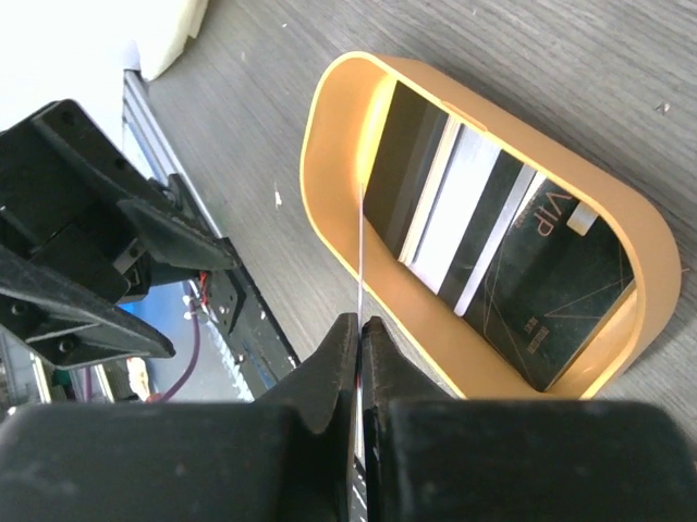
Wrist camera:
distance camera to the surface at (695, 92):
0.150 m.
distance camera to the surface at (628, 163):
0.169 m.
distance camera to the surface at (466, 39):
0.217 m.
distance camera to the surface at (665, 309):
0.149 m.
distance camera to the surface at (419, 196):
0.230 m.
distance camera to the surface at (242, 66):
0.394 m.
